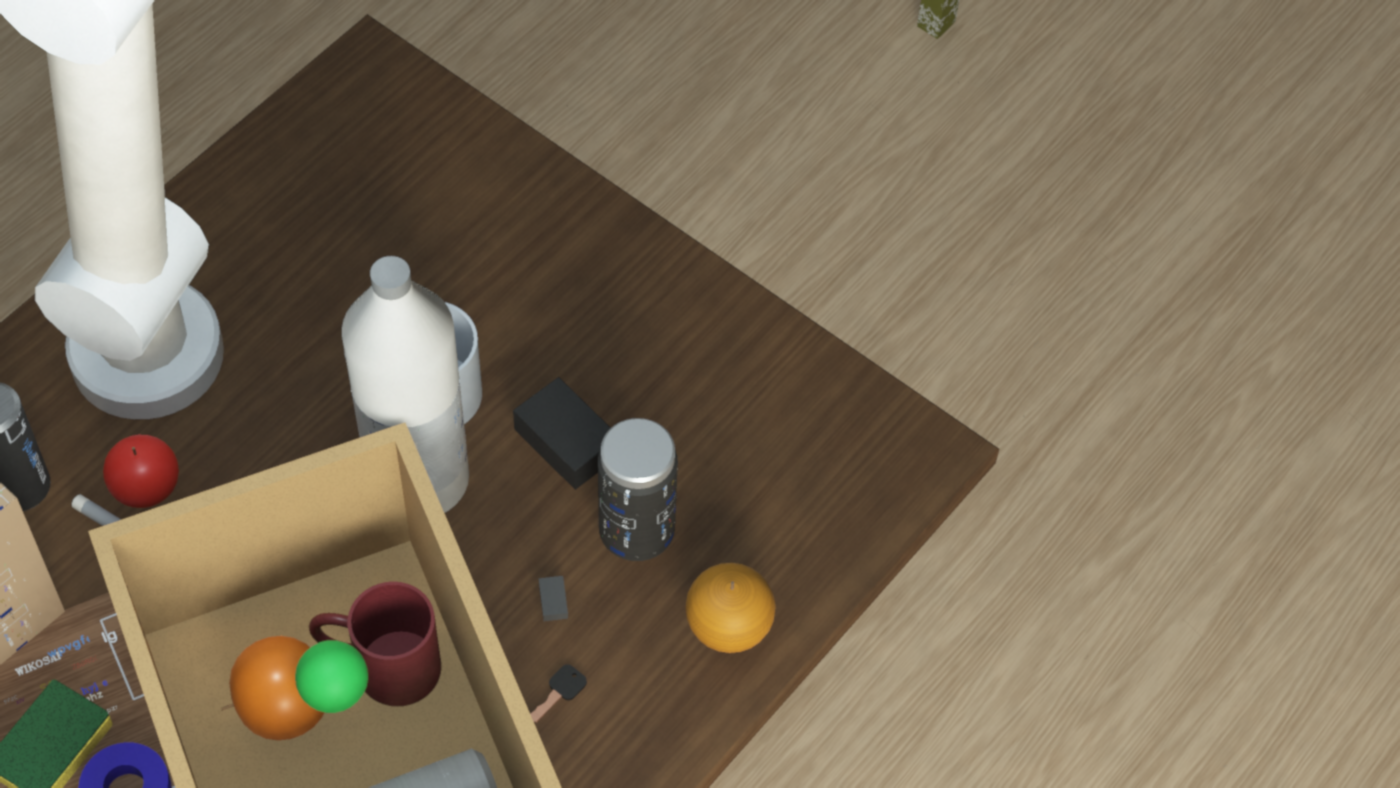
From the lens, the block at x=553, y=598 is about 2.06 metres away.
Measured from the camera, the spot at pixel x=737, y=423 is 2.17 metres away.
The camera sees the bottle at x=408, y=372 at a depth of 1.91 metres.
